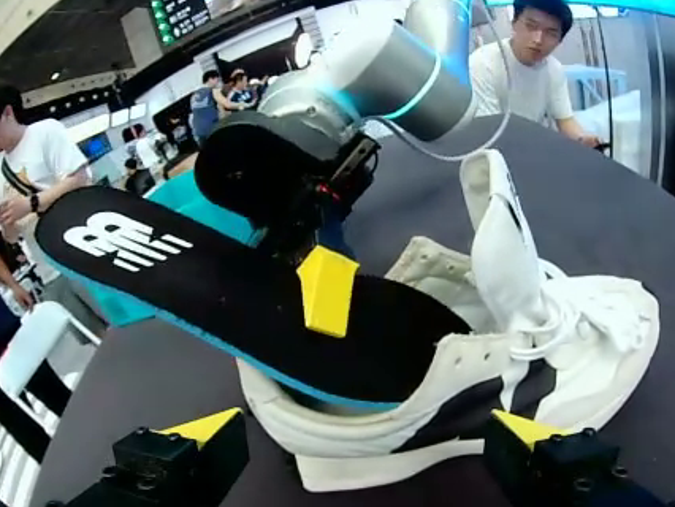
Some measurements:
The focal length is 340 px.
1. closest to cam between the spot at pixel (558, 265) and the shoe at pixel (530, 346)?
shoe at pixel (530, 346)
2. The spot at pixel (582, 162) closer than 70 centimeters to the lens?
yep
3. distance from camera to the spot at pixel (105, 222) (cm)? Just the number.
13
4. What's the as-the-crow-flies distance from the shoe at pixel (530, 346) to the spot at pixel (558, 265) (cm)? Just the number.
20
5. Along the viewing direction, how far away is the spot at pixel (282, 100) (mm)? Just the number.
288
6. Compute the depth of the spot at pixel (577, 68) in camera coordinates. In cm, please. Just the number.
173
